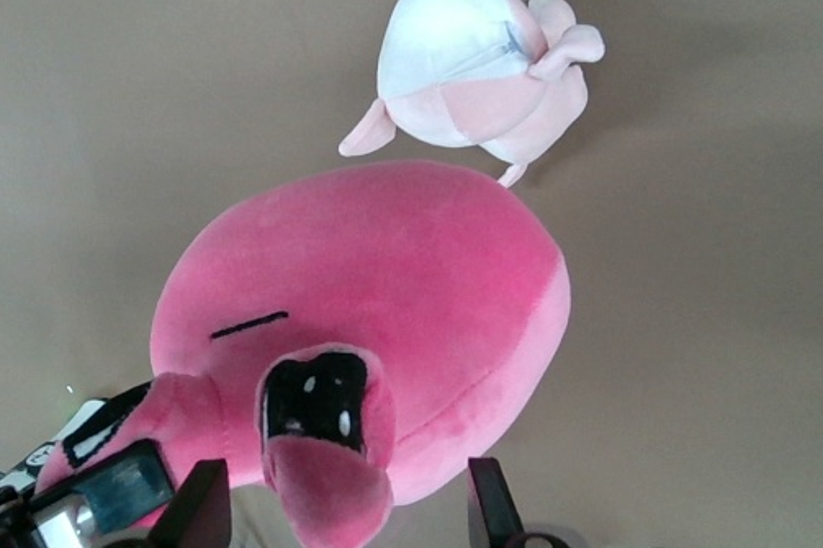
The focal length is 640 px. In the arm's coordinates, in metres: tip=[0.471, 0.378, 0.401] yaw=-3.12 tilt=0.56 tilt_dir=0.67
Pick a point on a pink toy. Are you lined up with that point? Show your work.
Pink toy: pixel (476, 71)
Where the gripper would land: (346, 484)
Offset right in the image ≈ -0.048 m (measured parallel to the ground, though from here the point appears right of the landing spot)
Offset up in the image ≈ 0.066 m
Image right, in the arm's axes = (cos(yaw), sin(yaw)) = (cos(-3.12), sin(-3.12)) = (-1.000, -0.022)
Image up, in the arm's axes = (-sin(yaw), cos(yaw)) = (0.022, -1.000)
Move = offset right × image right + offset up × image up = -0.048 × (-1.000, -0.022) + 0.066 × (0.022, -1.000) = (0.049, -0.065) m
Goal = tip + move = (0.471, 0.378) + (0.049, -0.065) = (0.520, 0.313) m
Distance to move = √(0.049² + (-0.065)²) = 0.081 m
Lined up (within 0.02 m)? 0.081 ≥ 0.02, so no
